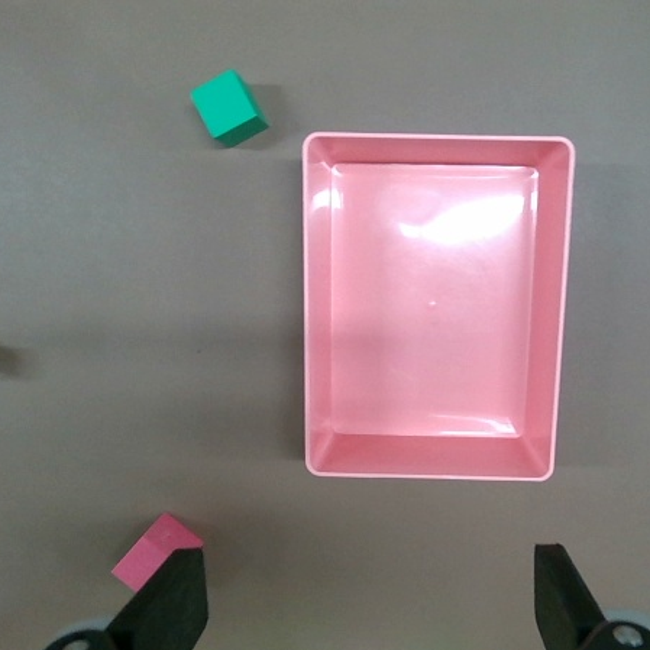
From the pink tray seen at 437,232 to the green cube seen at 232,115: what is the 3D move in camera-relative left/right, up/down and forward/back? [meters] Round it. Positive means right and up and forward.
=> -0.20, 0.10, -0.06
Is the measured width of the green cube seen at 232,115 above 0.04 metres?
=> yes
